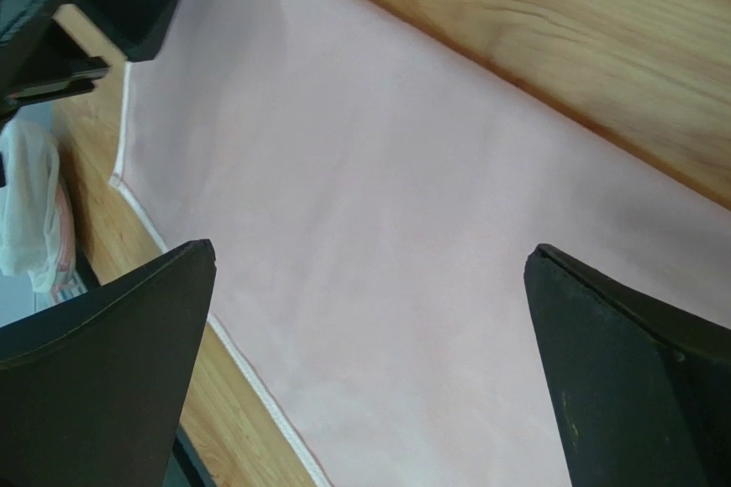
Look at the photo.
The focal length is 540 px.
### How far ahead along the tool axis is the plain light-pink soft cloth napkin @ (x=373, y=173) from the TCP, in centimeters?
approximately 7.2 cm

